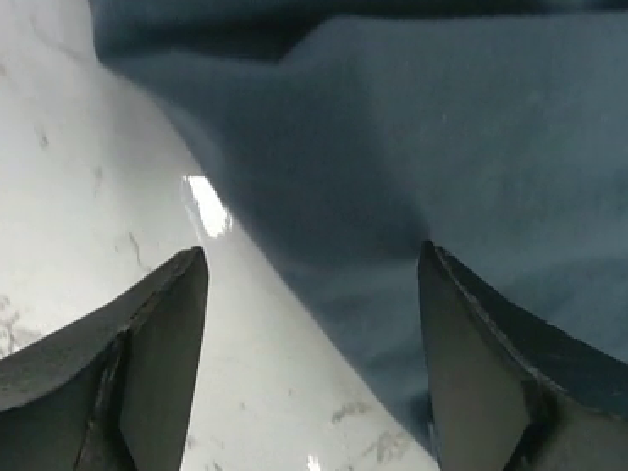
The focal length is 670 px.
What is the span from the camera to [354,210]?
14.9 centimetres

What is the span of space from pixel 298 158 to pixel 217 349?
0.08m

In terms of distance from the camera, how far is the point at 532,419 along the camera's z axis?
76mm

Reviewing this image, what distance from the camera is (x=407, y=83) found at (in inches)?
5.25

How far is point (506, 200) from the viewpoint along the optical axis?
0.15 meters

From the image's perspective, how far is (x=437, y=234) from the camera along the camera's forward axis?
15.5 centimetres

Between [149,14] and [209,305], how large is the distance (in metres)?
0.09

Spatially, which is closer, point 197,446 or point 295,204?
point 295,204

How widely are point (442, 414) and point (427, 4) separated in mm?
84

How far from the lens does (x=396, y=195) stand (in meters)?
0.15

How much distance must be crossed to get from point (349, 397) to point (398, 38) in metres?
0.13

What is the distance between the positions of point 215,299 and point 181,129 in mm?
63

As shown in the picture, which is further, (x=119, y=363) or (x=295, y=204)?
(x=295, y=204)

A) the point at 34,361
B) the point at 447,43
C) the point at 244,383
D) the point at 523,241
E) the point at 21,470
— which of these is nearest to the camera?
the point at 21,470

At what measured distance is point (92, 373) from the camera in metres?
0.08

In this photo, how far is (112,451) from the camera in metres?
0.09

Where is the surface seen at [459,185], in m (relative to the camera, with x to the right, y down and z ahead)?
(0.033, -0.011, 0.148)

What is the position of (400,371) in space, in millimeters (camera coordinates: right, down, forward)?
(24, 37, 187)

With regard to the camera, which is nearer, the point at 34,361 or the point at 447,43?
the point at 34,361

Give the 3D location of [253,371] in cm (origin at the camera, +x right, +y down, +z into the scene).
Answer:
(-1.9, 4.2, 20.8)

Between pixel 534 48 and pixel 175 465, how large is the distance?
10.8cm

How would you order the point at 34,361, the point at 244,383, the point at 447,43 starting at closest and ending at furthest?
1. the point at 34,361
2. the point at 447,43
3. the point at 244,383

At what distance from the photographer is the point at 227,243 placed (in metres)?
0.18
